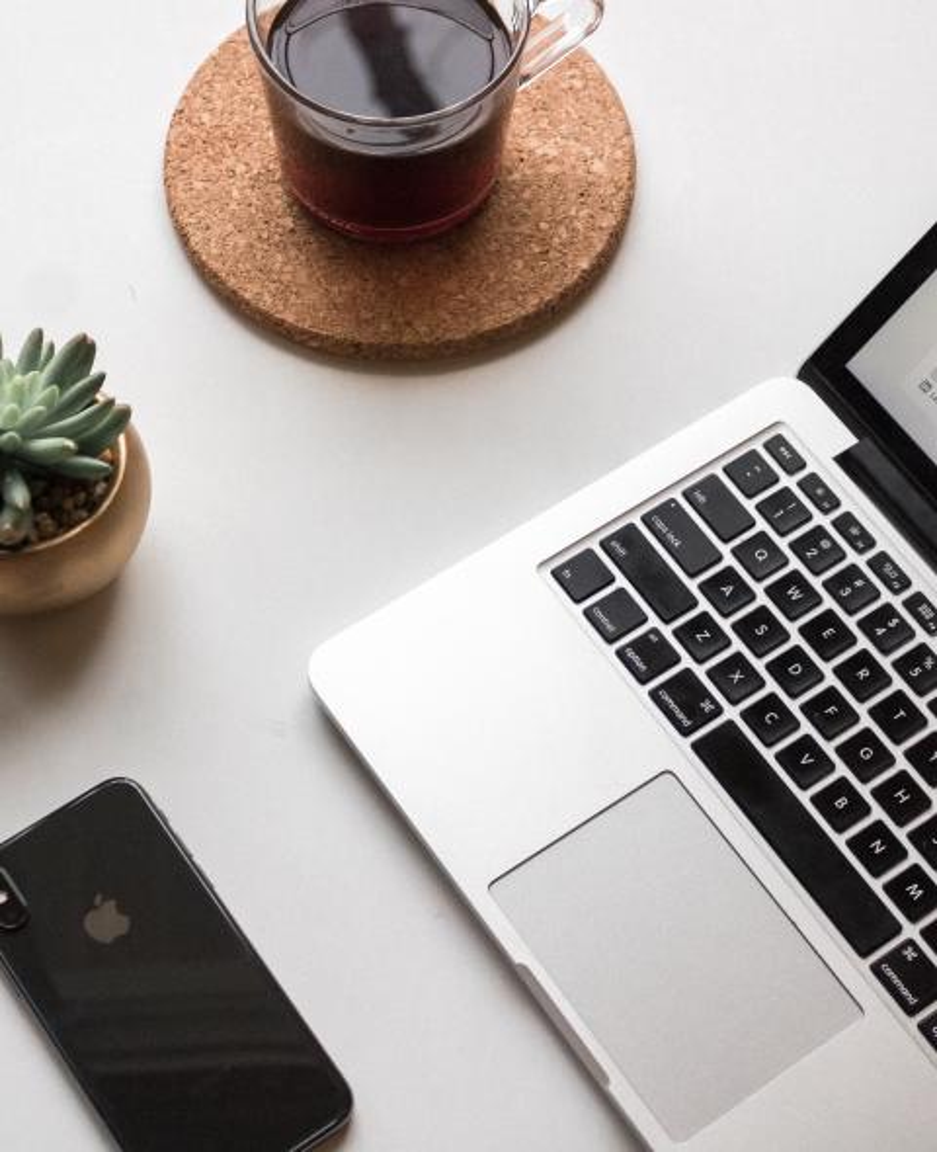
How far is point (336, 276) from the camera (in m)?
0.802
